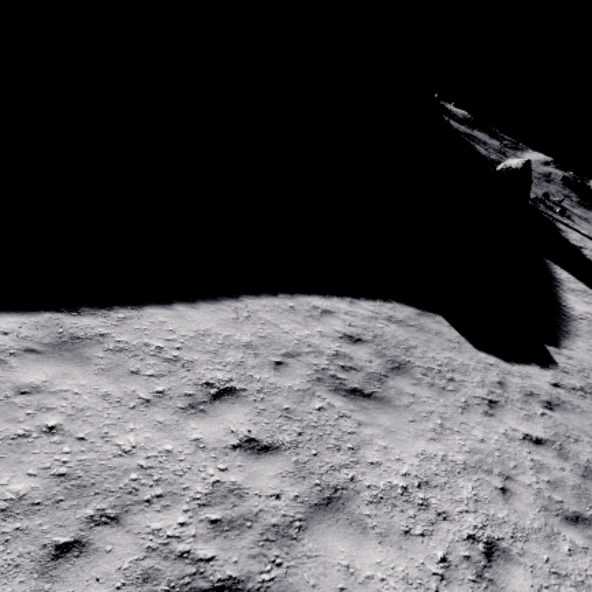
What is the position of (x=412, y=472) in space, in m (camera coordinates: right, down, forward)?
(1.70, 2.59, 6.01)

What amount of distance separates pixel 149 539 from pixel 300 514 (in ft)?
5.24

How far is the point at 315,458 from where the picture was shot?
567cm

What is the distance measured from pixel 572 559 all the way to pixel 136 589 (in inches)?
221

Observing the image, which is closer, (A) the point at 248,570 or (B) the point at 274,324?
(A) the point at 248,570

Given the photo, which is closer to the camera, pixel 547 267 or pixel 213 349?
pixel 213 349

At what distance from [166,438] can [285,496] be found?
1.57m

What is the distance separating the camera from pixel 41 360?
5836 millimetres

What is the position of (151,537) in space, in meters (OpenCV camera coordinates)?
(-1.35, 2.29, 4.07)

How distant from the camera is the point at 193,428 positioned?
18.0ft

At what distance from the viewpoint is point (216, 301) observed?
868 cm

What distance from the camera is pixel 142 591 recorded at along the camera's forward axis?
11.9ft

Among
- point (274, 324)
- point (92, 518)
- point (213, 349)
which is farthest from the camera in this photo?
point (274, 324)

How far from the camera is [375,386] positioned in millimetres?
7784

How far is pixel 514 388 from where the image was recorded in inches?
390

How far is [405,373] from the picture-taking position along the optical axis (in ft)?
28.2

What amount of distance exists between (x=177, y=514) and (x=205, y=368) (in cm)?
256

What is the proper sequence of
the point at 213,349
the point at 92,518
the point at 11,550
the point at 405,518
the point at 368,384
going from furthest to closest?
the point at 368,384 > the point at 213,349 > the point at 405,518 > the point at 92,518 > the point at 11,550

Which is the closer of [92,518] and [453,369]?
[92,518]

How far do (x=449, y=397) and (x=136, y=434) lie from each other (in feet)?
19.3

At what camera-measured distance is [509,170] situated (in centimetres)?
4491

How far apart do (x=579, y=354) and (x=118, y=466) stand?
50.6 ft

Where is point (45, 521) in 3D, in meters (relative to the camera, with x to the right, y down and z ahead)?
(-2.21, 2.03, 3.98)
